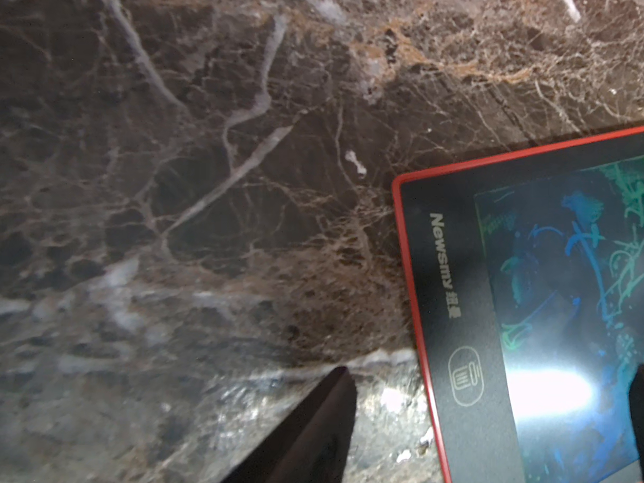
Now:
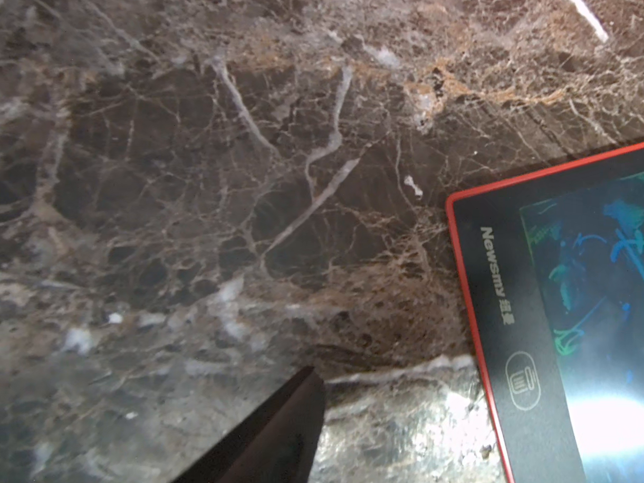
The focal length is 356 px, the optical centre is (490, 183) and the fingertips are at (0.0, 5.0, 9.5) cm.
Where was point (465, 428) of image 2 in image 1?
[401, 425]
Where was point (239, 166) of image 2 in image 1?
[135, 123]
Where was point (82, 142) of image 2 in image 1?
out of view
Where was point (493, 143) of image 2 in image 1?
[449, 121]
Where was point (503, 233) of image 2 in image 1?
[457, 220]
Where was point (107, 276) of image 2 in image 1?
out of view
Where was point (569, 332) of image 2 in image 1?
[517, 326]
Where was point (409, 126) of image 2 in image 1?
[353, 94]
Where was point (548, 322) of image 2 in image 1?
[496, 316]
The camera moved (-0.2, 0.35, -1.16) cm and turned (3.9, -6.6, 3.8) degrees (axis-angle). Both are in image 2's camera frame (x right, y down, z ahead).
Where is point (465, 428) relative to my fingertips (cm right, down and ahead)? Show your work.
In image 1: (401, 425)
Lens distortion: small
Without the rotation = (401, 425) rotated by (-3.9, 6.6, -3.8) degrees = (458, 461)
Parallax in y = 461 - 428 = 33 px
Pixels from centre = 461 - 183 = 278 px
Depth = (focal length * move down - pixels from centre * move ahead) / parallax = (356 * 0.35 - 278 * (-1.16)) / 33 = (124.6 - (-322.48)) / 33 = 447.08 / 33 = 13.5 cm
Right of the camera: about -0.9 cm
Down from the camera: about 8.7 cm
From the fingertips = (right, down, depth) - fingertips = (-0.9, 8.7, 13.5) - (0.0, 5.0, 9.5) = (-0.9, 3.7, 4.0) cm
Would closing now pinch that exact spot? no
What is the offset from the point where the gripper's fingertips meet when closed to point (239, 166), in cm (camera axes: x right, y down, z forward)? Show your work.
In image 1: (135, 123)
Lens distortion: small
Without the rotation = (135, 123) rotated by (-3.9, 6.6, -3.8) degrees = (209, 172)
Parallax in x = 209 - 239 = -30 px
Pixels from centre = 209 - 490 = -281 px
Depth = (focal length * move right - pixels from centre * move ahead) / parallax = (356 * (-0.2) - (-281) * (-1.16)) / (-30) = (-71.2 - 325.96) / (-30) = -397.16 / (-30) = 13.2 cm
Right of the camera = (x - centre x) * depth / focal length = (239 - 490) * 13.2 / 356 = -9.3 cm
Down from the camera = (y - centre y) * depth / focal length = (166 - 183) * 13.2 / 356 = -0.6 cm
From the fingertips = (right, down, depth) - fingertips = (-9.3, -0.6, 13.2) - (0.0, 5.0, 9.5) = (-9.3, -5.6, 3.7) cm
Would closing now pinch that exact spot? no
